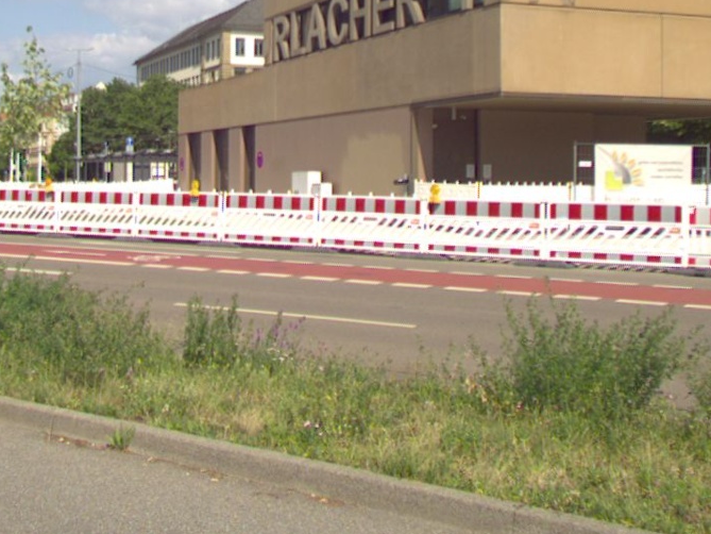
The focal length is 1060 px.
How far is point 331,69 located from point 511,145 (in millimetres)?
5508

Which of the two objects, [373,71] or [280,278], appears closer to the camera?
[280,278]

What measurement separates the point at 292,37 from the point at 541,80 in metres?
10.7

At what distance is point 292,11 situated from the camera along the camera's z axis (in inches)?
1223

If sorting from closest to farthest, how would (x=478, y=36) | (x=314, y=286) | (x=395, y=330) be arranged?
1. (x=395, y=330)
2. (x=314, y=286)
3. (x=478, y=36)

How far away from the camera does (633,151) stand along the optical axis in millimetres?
24472

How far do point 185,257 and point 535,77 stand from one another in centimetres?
863

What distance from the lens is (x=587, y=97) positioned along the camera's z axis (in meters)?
22.8

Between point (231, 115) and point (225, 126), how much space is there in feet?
1.94

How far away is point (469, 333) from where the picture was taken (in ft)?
33.8

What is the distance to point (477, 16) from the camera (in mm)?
22469

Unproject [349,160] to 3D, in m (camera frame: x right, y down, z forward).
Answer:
(-0.17, -2.74, 28.04)

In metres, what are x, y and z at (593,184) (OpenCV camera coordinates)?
(5.79, -2.05, 27.47)

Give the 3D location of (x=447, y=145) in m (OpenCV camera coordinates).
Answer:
(2.16, -2.83, 25.70)

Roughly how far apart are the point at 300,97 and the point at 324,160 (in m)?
2.43

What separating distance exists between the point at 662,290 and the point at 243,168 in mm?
22777

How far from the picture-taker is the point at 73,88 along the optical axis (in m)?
31.7

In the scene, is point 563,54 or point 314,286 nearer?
point 314,286

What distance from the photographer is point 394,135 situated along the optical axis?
25.9 m

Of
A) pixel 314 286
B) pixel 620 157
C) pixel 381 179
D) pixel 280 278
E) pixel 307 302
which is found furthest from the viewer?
pixel 381 179

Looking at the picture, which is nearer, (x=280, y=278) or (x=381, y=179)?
(x=280, y=278)

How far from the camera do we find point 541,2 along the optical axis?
2224 cm

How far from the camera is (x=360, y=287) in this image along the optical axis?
14.1 meters
